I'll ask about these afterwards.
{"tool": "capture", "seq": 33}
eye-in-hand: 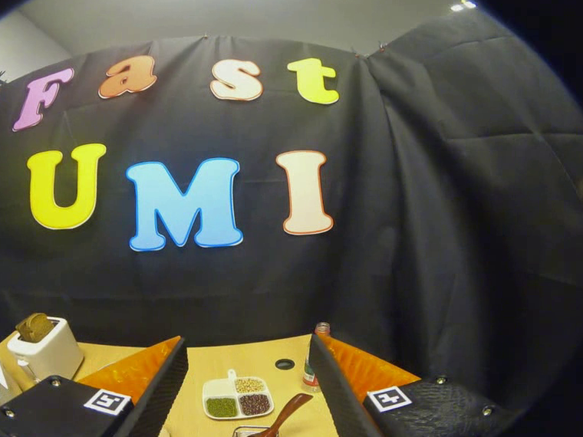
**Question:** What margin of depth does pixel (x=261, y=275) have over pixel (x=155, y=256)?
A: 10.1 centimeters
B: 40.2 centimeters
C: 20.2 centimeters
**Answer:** A: 10.1 centimeters

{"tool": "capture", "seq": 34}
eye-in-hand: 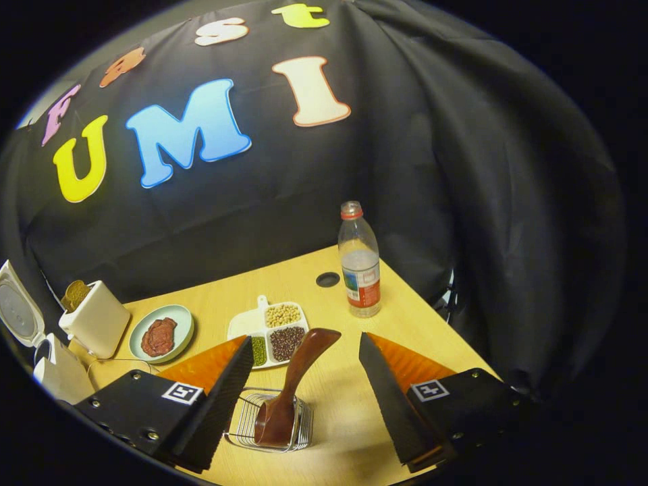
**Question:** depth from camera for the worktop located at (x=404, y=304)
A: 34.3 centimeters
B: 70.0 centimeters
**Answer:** A: 34.3 centimeters

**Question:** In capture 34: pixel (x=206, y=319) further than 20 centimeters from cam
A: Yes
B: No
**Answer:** A: Yes

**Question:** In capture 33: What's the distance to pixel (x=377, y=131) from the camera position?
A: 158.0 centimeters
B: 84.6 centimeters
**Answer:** B: 84.6 centimeters

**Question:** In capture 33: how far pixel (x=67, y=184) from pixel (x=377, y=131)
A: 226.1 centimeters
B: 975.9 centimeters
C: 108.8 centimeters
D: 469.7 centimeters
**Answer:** C: 108.8 centimeters

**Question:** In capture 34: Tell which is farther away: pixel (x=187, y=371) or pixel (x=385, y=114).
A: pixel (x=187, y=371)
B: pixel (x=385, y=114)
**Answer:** B: pixel (x=385, y=114)

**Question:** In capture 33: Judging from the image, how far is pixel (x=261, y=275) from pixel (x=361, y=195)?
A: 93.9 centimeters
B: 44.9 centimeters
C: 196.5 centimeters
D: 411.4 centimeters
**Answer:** B: 44.9 centimeters

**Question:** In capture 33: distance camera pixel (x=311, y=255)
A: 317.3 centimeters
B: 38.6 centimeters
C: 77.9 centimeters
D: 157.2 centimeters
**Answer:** C: 77.9 centimeters

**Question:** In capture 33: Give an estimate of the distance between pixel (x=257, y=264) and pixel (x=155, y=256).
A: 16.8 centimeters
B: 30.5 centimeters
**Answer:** B: 30.5 centimeters

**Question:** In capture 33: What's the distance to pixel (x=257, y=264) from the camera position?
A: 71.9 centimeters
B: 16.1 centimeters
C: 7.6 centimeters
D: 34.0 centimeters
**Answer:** A: 71.9 centimeters

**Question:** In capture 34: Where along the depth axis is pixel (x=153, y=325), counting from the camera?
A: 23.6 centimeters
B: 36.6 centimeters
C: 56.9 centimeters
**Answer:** B: 36.6 centimeters

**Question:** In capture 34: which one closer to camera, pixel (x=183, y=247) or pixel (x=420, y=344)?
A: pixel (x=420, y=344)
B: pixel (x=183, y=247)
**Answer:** A: pixel (x=420, y=344)

